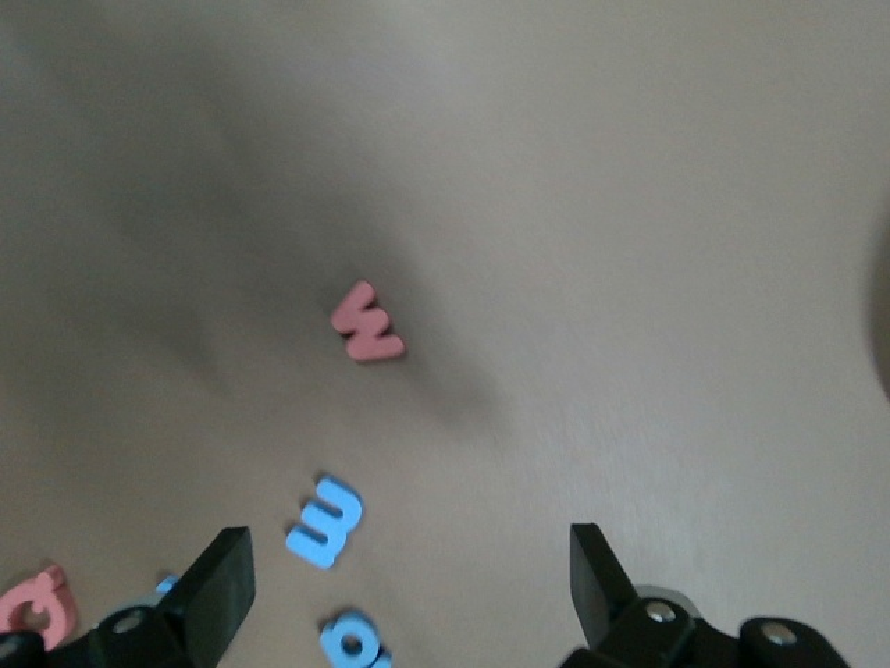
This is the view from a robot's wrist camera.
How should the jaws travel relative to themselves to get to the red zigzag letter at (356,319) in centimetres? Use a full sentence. The gripper-frame move from the fingertips to the red zigzag letter at (356,319) is 2.9 cm to the left, 5.8 cm up and 8.3 cm forward.
